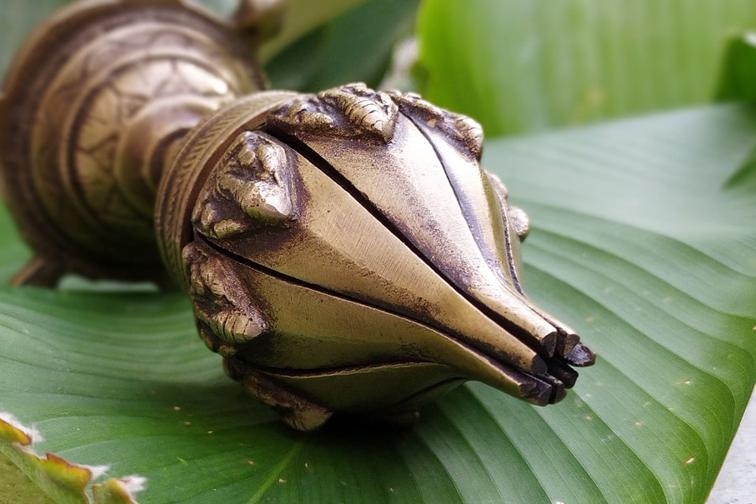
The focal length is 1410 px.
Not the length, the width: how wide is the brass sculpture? Around 6.1 cm across.
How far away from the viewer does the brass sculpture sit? Roughly 28.6 cm from the viewpoint.
